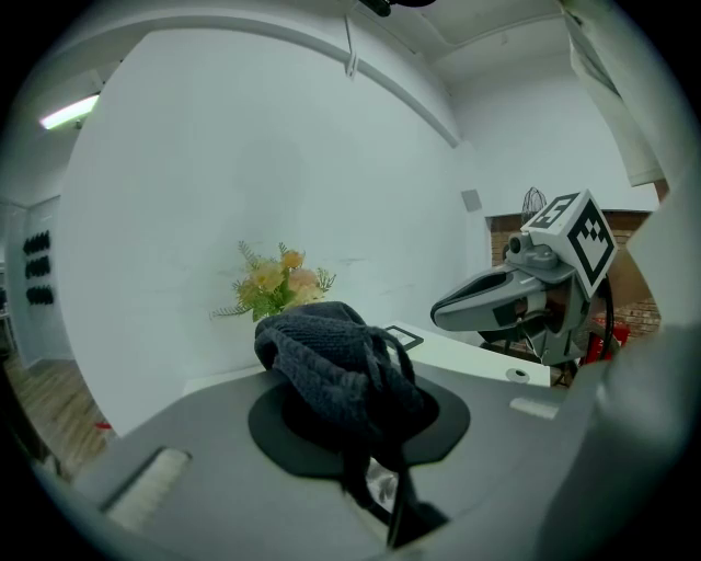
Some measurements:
Input: Please tell me the depth of the surface at x=489, y=259 as seen from the camera.
Output: about 135.1 centimeters
Input: Please tell me the depth of the surface at x=215, y=375 as seen from the camera.
Output: about 33.9 centimeters
Input: Please tell me the depth of the surface at x=425, y=356 as seen from the camera.
Output: about 44.0 centimeters
Input: Please tell me the depth of the surface at x=377, y=285 as seen from the camera.
Output: about 67.3 centimeters
Input: Please tell me the depth of the surface at x=464, y=151 as seen from the camera.
Output: about 122.6 centimeters
Input: Please tell me the depth of the surface at x=471, y=299 as seen from the camera.
Output: about 12.2 centimeters
Input: Less than 50 centimeters from the camera: is that where the surface at x=426, y=185 is? (yes/no)
Output: no
